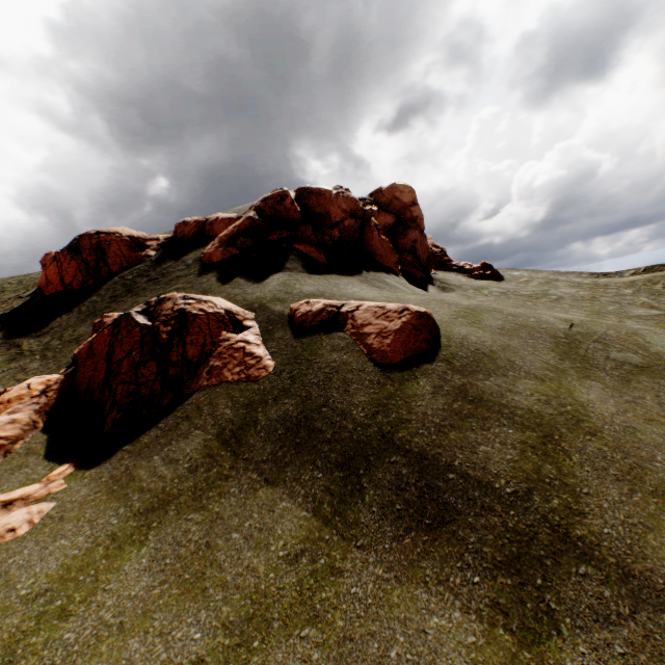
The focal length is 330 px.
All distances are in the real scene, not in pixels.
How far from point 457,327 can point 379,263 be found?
33.0 ft

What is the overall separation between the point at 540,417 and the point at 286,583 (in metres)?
6.34

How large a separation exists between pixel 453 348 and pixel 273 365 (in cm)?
531

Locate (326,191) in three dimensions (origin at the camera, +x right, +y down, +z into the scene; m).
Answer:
(-0.33, -8.19, 19.34)

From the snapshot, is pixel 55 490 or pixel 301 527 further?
pixel 55 490

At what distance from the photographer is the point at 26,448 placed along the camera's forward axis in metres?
9.01

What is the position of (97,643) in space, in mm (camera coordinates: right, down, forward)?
(-3420, 4522, 4832)

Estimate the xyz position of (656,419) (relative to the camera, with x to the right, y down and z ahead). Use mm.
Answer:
(8069, 2163, 8289)

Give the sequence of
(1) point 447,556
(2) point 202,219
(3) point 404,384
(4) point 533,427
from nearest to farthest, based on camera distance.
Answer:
(1) point 447,556, (4) point 533,427, (3) point 404,384, (2) point 202,219

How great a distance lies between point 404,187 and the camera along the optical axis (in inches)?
1097

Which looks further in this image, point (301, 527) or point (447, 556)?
point (301, 527)

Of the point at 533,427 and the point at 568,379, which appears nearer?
the point at 533,427

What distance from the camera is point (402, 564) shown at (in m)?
5.49

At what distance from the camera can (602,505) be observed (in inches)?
232

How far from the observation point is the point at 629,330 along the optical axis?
1292 cm

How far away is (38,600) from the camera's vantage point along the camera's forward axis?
543 centimetres

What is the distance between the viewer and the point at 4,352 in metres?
14.9

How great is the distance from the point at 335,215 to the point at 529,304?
43.3 feet

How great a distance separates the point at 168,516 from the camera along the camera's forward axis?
6730 mm

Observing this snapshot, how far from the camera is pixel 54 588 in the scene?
220 inches

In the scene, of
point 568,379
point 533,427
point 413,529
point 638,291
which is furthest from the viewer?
point 638,291

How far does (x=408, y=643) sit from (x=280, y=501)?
315 centimetres

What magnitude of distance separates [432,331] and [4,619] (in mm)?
10413
